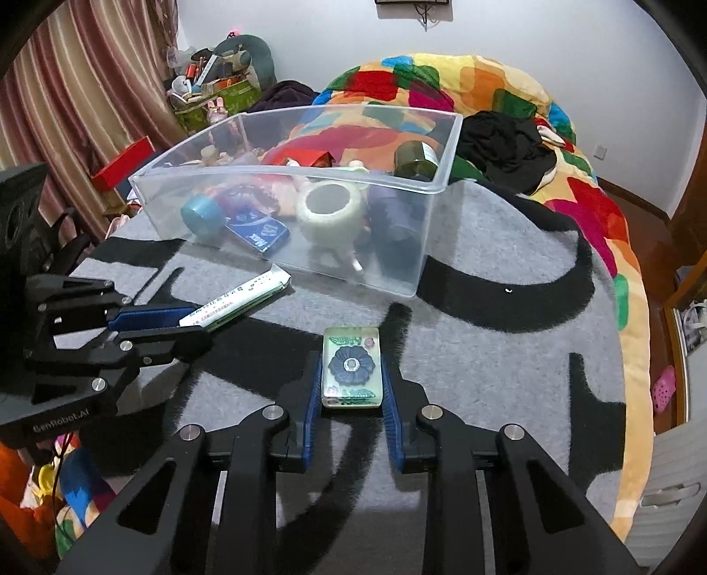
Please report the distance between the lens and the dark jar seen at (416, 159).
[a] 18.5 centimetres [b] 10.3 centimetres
[a] 18.5 centimetres
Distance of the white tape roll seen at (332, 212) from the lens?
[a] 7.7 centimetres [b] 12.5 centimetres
[b] 12.5 centimetres
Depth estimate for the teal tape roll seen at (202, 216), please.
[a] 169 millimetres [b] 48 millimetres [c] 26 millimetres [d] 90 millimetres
[a] 169 millimetres
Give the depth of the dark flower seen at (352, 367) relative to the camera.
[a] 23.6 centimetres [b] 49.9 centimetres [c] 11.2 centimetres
[c] 11.2 centimetres
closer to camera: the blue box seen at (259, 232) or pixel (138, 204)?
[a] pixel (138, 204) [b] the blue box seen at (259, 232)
[b] the blue box seen at (259, 232)
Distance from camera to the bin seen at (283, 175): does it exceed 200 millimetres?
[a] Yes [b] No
[b] No
